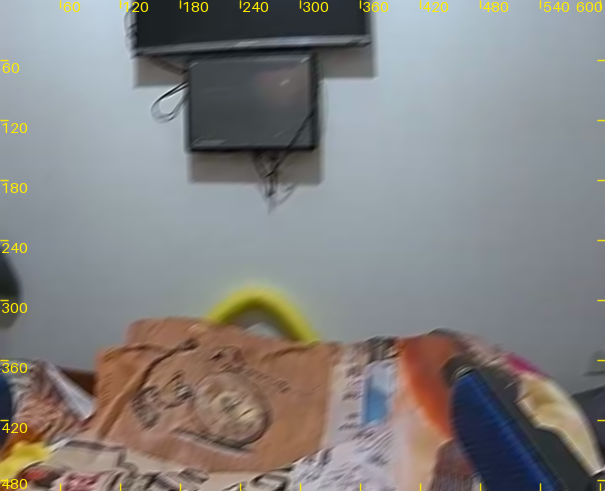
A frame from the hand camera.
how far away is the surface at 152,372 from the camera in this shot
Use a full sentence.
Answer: By my estimate, the surface at 152,372 is 79 cm from the camera.
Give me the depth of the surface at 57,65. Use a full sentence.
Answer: The distance between the lens and the surface at 57,65 is 159 cm.
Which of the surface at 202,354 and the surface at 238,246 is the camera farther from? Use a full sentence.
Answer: Of the surface at 202,354 and the surface at 238,246, the camera is farther from the surface at 238,246.
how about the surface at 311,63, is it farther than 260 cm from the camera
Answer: No
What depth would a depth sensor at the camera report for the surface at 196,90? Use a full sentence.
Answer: The distance between the lens and the surface at 196,90 is 150 cm.
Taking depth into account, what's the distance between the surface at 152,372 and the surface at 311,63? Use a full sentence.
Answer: Measured in 3D, the distance from the surface at 152,372 to the surface at 311,63 is 104 cm.
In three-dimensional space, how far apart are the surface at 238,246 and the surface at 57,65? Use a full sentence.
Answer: The segment joining the surface at 238,246 and the surface at 57,65 has a length of 90 cm.
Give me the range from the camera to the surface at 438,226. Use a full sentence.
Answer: The range from the camera to the surface at 438,226 is 159 cm.
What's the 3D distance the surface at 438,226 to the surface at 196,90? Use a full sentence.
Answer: The estimated distance from the surface at 196,90 to the surface at 438,226 is 85 cm.
